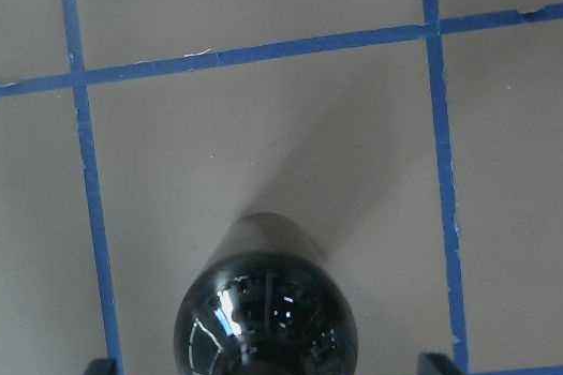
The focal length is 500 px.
(1) From the camera, how far is the bottle at (264, 329), in centimetres? No need to be exact. Return JSON.
Solution: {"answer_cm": 17}
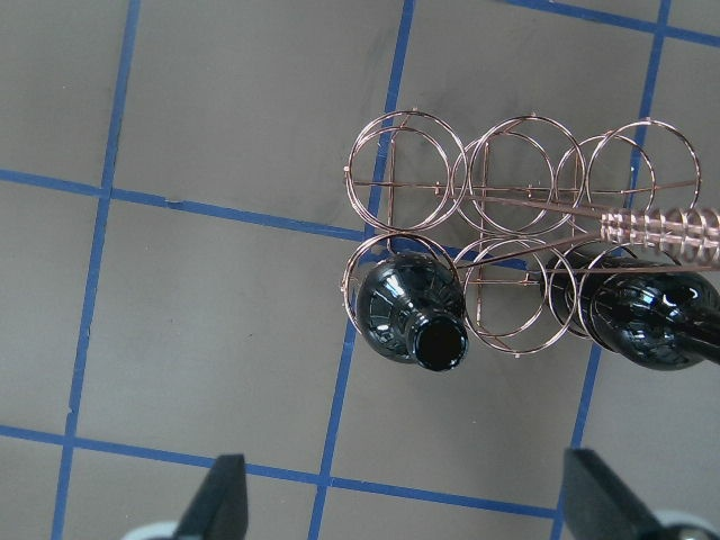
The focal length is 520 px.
(2) From the camera, how far is the basket at (664, 223), in centimetres? No need to be exact. Return JSON.
Solution: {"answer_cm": 17}
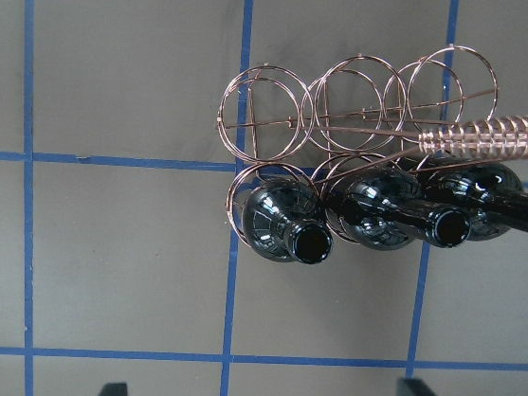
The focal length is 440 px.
(3) From the camera, how far is the basket at (267, 105), in centimetres? No need to be exact. Return JSON.
Solution: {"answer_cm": 51}
